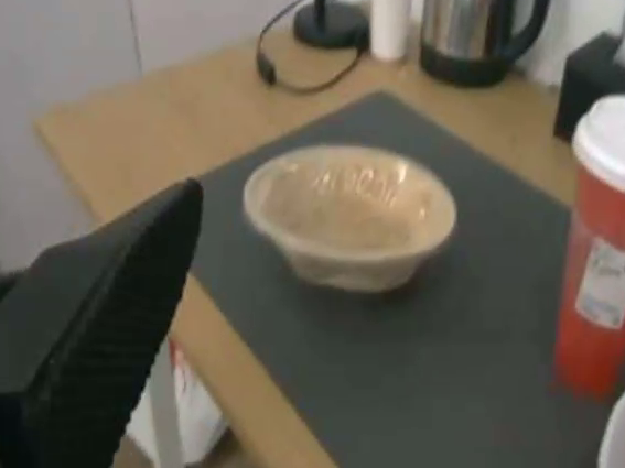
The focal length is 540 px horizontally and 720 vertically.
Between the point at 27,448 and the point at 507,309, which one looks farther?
the point at 507,309

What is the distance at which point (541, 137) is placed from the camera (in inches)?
29.46

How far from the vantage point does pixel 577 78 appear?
690mm

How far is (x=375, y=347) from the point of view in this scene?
503 mm

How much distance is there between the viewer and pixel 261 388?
48.1 centimetres

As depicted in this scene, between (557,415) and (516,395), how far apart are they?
0.117ft

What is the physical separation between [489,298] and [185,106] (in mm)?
510

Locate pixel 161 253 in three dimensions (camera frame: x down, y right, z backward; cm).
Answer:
(0.2, -2.7, -10.2)

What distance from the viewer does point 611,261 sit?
37.7 cm

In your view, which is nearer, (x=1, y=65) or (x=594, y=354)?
(x=594, y=354)

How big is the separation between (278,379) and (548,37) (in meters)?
0.654

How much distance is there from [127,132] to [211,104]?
0.124 m

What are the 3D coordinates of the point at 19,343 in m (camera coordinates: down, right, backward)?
(0.011, -0.040, -0.079)

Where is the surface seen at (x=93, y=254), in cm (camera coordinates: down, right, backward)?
(0.2, -3.5, -9.3)

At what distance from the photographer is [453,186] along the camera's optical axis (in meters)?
0.670

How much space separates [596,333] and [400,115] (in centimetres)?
44.2

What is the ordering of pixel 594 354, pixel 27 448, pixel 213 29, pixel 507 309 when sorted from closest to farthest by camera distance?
pixel 27 448, pixel 594 354, pixel 507 309, pixel 213 29

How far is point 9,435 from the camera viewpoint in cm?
7.3

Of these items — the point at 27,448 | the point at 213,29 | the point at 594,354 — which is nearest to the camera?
the point at 27,448

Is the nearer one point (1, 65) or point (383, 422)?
point (383, 422)

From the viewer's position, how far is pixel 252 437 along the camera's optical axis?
0.449 m

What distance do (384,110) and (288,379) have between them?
42.4 cm

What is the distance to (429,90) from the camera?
2.787 feet
